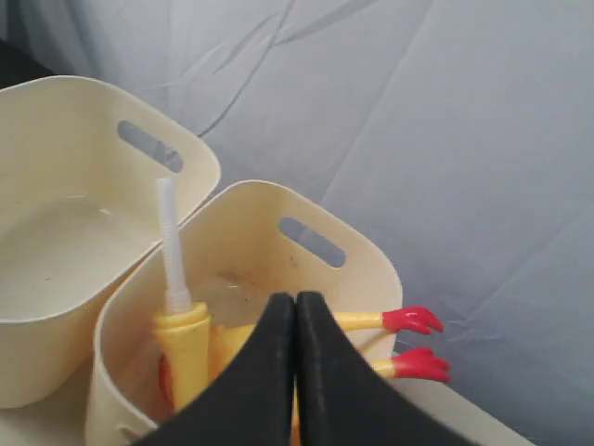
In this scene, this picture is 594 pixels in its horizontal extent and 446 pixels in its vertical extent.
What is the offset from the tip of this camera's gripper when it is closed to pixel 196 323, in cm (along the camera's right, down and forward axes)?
(-6.6, 5.0, 19.0)

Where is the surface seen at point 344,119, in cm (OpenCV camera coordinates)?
(6.0, -10.0, 54.9)

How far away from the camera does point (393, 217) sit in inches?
23.15

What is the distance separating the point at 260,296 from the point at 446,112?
28.3 centimetres

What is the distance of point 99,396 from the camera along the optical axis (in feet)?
0.82

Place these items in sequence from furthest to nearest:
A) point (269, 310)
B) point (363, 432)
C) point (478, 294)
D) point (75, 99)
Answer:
point (478, 294)
point (75, 99)
point (269, 310)
point (363, 432)

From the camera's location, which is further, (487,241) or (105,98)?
(487,241)

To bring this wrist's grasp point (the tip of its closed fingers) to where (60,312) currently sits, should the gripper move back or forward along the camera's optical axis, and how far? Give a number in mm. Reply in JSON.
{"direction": "forward", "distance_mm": 134}

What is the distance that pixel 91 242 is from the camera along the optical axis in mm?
455

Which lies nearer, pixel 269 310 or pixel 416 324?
pixel 269 310

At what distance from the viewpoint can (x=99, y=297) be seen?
275mm

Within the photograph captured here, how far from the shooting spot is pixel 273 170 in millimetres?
627

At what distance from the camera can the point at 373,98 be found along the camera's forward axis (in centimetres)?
52.3

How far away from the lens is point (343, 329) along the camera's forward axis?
0.36m

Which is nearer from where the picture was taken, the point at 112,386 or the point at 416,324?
the point at 112,386

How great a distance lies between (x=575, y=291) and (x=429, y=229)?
17.8 centimetres

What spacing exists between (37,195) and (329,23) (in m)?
0.35

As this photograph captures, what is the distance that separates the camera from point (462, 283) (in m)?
0.59

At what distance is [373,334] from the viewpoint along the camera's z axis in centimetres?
36.9

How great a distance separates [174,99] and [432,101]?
0.35m

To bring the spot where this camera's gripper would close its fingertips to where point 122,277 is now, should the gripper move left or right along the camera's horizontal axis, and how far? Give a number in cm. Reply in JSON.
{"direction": "left", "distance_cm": 10.8}

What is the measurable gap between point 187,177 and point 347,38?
0.780 ft

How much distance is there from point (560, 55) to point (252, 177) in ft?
1.28

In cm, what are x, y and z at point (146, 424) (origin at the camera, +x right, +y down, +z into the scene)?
(-7.6, 11.2, 23.4)

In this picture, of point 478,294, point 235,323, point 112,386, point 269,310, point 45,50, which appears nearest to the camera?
point 269,310

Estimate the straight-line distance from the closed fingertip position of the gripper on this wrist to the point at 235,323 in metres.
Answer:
0.35

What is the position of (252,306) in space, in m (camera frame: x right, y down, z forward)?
(-0.044, 0.108, 0.478)
